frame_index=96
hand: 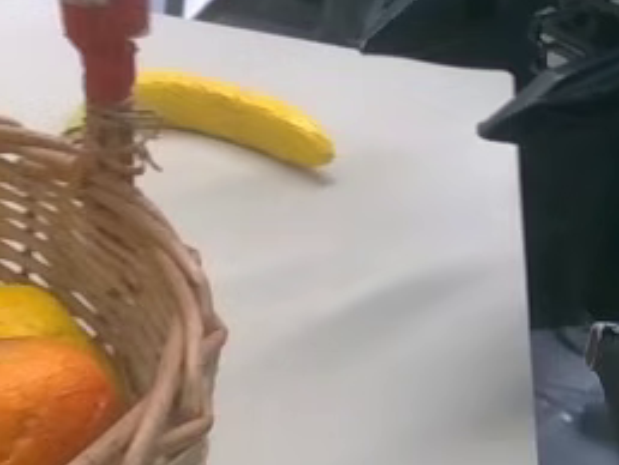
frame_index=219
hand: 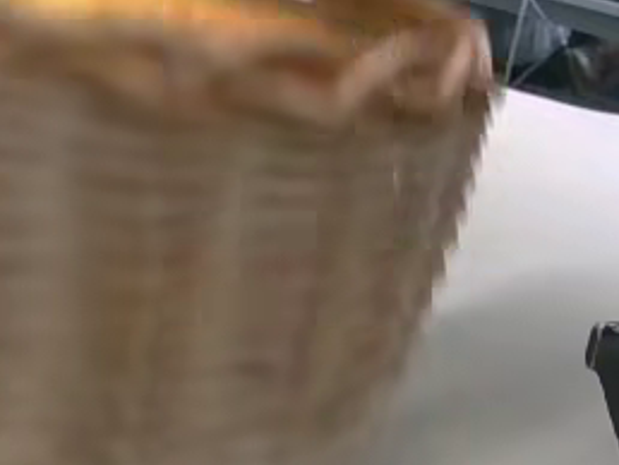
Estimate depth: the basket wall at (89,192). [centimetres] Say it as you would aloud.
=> seventeen centimetres
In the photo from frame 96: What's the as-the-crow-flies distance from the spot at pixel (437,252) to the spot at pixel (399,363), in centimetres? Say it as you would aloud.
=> eleven centimetres
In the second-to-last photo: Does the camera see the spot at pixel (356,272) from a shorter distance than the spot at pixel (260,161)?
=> yes
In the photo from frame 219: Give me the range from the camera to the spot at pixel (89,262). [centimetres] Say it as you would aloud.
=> seventeen centimetres
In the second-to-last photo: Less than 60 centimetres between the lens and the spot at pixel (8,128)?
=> yes
